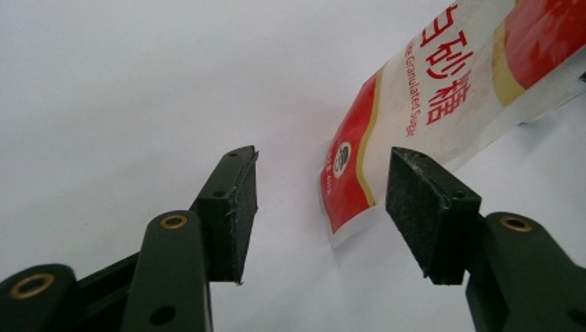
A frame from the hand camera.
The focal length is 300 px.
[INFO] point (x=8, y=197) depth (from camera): 16 cm
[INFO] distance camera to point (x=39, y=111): 18 cm
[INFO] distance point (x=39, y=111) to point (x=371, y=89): 21 cm
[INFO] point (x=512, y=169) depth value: 28 cm
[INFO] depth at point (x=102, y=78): 20 cm
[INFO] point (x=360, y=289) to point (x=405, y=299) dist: 3 cm
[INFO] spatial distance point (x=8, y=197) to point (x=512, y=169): 38 cm
